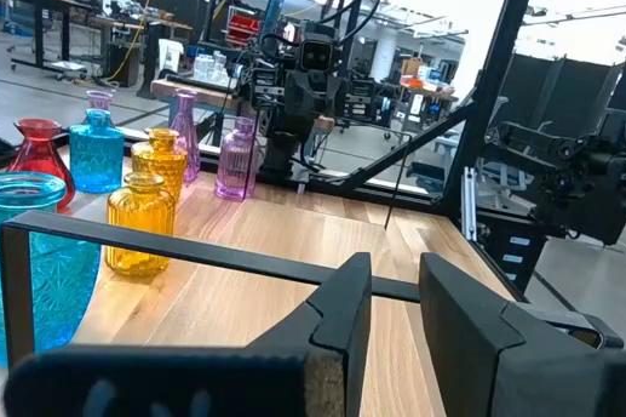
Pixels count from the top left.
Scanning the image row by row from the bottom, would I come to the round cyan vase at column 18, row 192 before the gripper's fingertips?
no
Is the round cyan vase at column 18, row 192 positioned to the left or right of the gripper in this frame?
left
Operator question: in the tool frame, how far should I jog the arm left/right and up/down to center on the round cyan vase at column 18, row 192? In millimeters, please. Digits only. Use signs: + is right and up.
-237, -25
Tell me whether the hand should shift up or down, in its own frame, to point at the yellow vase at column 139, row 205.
down
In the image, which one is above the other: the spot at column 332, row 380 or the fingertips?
the fingertips
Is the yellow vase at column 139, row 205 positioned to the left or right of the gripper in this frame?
left
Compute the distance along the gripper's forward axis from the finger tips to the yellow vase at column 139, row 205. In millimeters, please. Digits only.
253
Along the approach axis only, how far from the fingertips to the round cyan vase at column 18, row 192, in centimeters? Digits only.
14.3
